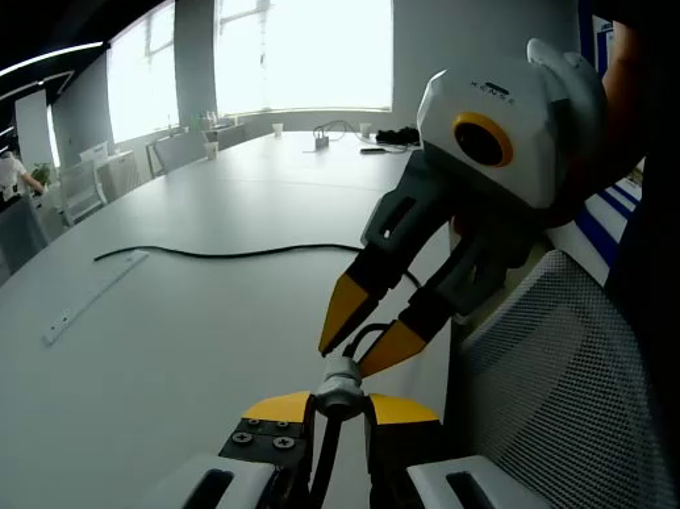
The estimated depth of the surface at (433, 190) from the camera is 0.15 m.
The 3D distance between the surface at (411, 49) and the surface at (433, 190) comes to 2.34 m.
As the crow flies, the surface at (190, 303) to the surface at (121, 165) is 3.48 m.
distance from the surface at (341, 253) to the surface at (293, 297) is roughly 0.13 m
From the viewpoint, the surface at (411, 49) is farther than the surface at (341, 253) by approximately 1.27 m.
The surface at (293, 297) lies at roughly 0.38 m from the camera.
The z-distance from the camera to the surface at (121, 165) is 2.52 m.
